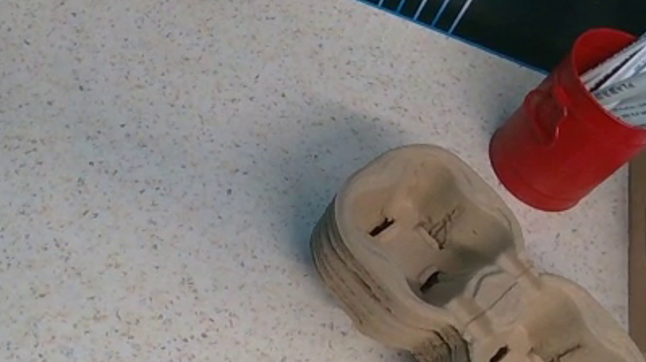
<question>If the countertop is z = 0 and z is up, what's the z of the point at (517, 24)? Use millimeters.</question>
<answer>22 millimeters</answer>
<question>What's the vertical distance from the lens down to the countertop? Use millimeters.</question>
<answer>391 millimeters</answer>
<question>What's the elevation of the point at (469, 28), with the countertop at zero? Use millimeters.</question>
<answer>0 millimeters</answer>
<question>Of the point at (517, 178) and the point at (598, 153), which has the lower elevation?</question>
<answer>the point at (517, 178)</answer>
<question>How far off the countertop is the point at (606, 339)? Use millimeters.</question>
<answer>89 millimeters</answer>
